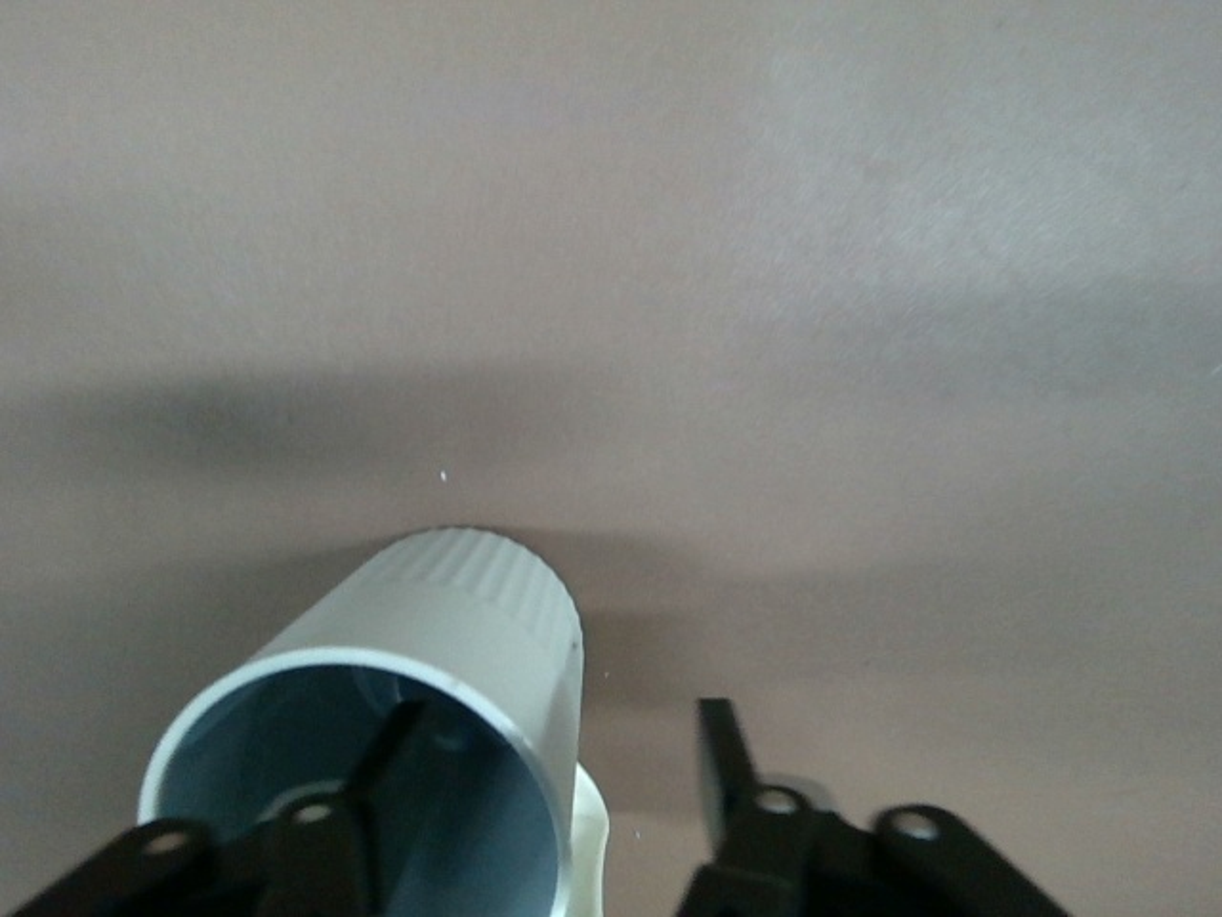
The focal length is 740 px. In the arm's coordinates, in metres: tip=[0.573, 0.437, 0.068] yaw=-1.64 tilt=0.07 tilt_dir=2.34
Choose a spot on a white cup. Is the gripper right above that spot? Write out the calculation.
White cup: pixel (455, 619)
Going straight down, the gripper lands at: (567, 730)
Offset right in the image ≈ -0.022 m
Offset up in the image ≈ 0.028 m
Image right, in the arm's axes = (cos(yaw), sin(yaw)) = (cos(-1.64), sin(-1.64)) = (-0.069, -0.998)
Image up, in the arm's axes = (-sin(yaw), cos(yaw)) = (0.998, -0.069)
Move = offset right × image right + offset up × image up = -0.022 × (-0.069, -0.998) + 0.028 × (0.998, -0.069) = (0.029, 0.020) m
New position = tip + move = (0.573, 0.437) + (0.029, 0.020) = (0.602, 0.457) m
Distance to move = √(0.029² + 0.020²) = 0.035 m
Lined up (within 0.02 m)? 0.035 ≥ 0.02, so no
